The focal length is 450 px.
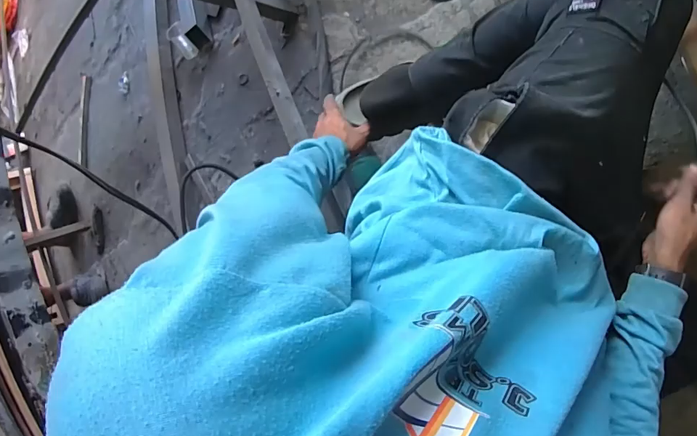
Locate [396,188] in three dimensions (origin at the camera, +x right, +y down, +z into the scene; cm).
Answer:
(4.4, -2.7, 41.6)

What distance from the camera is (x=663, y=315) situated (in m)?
0.37

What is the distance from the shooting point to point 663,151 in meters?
0.62

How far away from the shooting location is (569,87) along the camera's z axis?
0.38m

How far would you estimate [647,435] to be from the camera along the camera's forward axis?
0.34 meters

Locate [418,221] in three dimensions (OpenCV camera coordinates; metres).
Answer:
(0.056, 0.003, 0.352)

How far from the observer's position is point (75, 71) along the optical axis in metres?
1.45

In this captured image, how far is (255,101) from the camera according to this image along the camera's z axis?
101.0 centimetres

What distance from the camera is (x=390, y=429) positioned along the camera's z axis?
15.0 centimetres

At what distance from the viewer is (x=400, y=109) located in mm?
620

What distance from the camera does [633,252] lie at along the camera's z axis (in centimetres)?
43.2

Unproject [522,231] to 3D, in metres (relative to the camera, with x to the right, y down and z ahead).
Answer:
(0.141, 0.012, 0.347)
